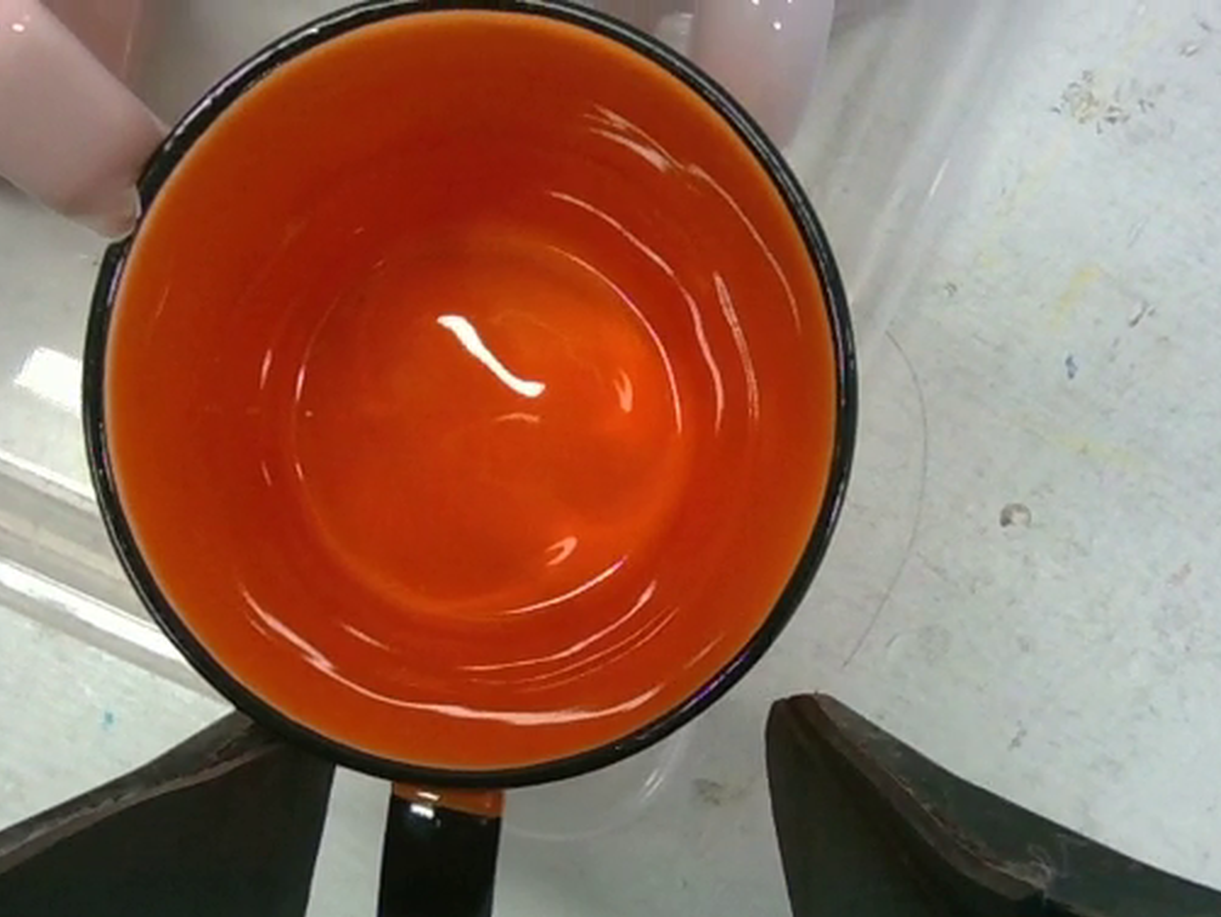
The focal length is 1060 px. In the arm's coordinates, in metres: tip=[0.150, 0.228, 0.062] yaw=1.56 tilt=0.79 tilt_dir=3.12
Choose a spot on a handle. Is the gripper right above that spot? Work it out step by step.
Handle: at (441, 840)
Spot straight below the gripper: (544, 711)
Offset right in the image ≈ -0.013 m
Offset up in the image ≈ -0.015 m
Image right, in the arm's axes = (cos(yaw), sin(yaw)) = (cos(1.56), sin(1.56)) = (0.011, 1.000)
Image up, in the arm's axes = (-sin(yaw), cos(yaw)) = (-1.000, 0.011)
Move = offset right · image right + offset up · image up = -0.013 · (0.011, 1.000) + (-0.015) · (-1.000, 0.011) = (0.015, -0.013) m
Goal = tip + move = (0.150, 0.228) + (0.015, -0.013) = (0.165, 0.215) m
Length of the move = √(0.015² + (-0.013)²) = 0.01985 m
Lined up (within 0.02 m)? 0.01985 < 0.02, so yes
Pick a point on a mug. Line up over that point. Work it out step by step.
Mug: at (470, 353)
Spot straight below the gripper: (544, 711)
Offset right in the image ≈ -0.010 m
Offset up in the image ≈ 0.050 m
Image right, in the arm's axes = (cos(yaw), sin(yaw)) = (cos(1.56), sin(1.56)) = (0.011, 1.000)
Image up, in the arm's axes = (-sin(yaw), cos(yaw)) = (-1.000, 0.011)
Move = offset right · image right + offset up · image up = -0.010 · (0.011, 1.000) + 0.050 · (-1.000, 0.011) = (-0.050, -0.009) m
Goal = tip + move = (0.150, 0.228) + (-0.050, -0.009) = (0.100, 0.219) m
Length of the move = √((-0.050)² + (-0.009)²) = 0.051 m
Lined up to begin with (within 0.02 m)? 0.051 ≥ 0.02, so no
